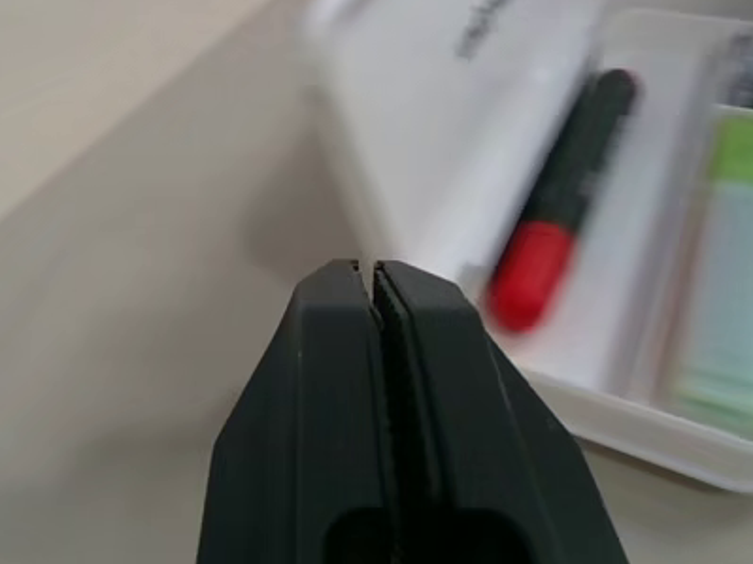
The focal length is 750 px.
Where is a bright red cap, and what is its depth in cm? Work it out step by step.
Pixel: (525, 283)
Opposite edges: (503, 262), (555, 288)
Apparent span = √((555 − 503)² + (288 − 262)²) = 58 px
True span ≈ 1.6 cm
Distance = focal length × true span / apparent span = 750 × 1.6 / 58 = 20.7 cm
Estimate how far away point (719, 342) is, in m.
0.183
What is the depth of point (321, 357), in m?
0.071
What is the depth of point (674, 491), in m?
0.166
